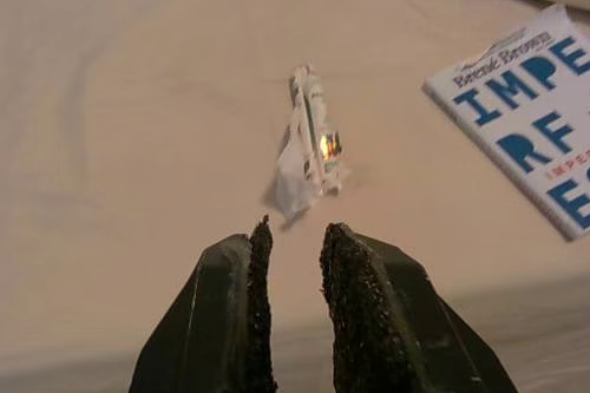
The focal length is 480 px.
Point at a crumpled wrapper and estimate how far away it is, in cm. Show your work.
Position in the image: (307, 143)
Edge pixels: (281, 143), (341, 157)
Size in pixels = √((341 − 281)² + (157 − 143)²) = 62 px
Real size ≈ 5.8 cm
Depth = focal length × real size ÷ size in pixels = 480 × 5.8 ÷ 62 = 44.9 cm
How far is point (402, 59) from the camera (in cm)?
48.6
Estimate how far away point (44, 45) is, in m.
0.532
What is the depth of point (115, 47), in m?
0.522
